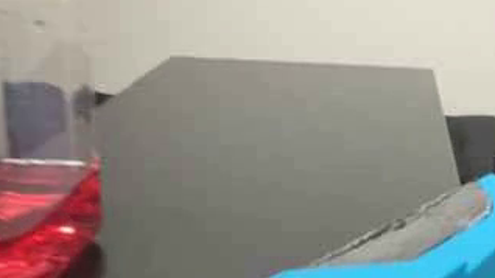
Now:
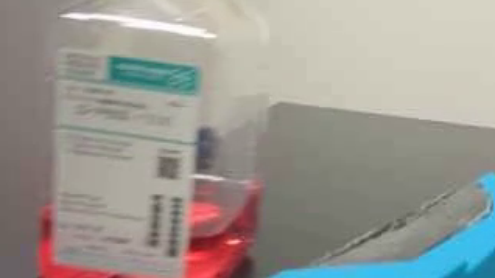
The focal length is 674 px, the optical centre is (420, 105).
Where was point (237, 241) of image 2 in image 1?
[67, 235]
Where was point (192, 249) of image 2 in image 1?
out of view
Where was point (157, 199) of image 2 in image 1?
out of view
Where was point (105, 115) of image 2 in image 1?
out of view
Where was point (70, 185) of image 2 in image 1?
out of view
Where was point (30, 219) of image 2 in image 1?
out of view
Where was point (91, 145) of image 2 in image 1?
out of view
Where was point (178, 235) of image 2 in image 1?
out of view
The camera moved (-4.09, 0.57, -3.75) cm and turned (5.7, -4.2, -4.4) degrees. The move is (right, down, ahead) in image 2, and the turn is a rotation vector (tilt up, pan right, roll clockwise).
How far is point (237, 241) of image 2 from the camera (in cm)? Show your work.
Same point in image 1: (67, 235)
Lens distortion: too large to triangulate
Depth by eye ≈ 31.4 cm
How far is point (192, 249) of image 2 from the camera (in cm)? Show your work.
Same point in image 1: out of view, so can't triangulate
Depth by eye ≈ 28.2 cm
